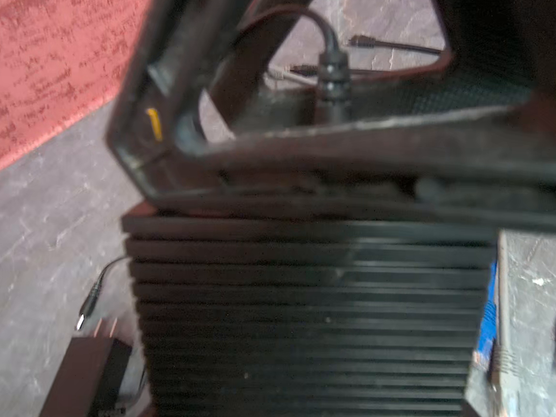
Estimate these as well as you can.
How far back from the lens is point (72, 396) (millimeters)? Roughly is fine. Number only. 223
the depth at point (471, 344) (millimeters)? Roughly is fine. Number only. 58
Which is nearer to the camera, would you say: point (4, 337) or point (479, 364)? point (479, 364)
please estimate depth for point (3, 19)
Use millimeters. Roughly is fine. Number only. 384
